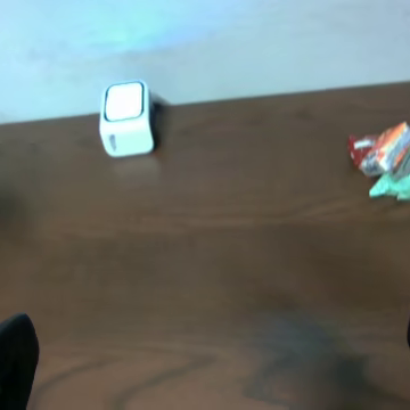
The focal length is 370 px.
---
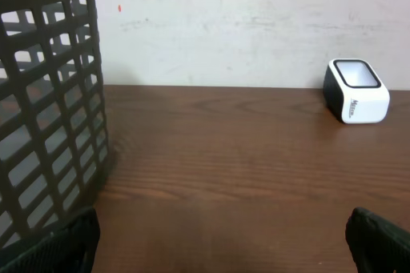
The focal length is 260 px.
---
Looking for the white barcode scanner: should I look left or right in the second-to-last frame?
left
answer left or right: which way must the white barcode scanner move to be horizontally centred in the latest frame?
left
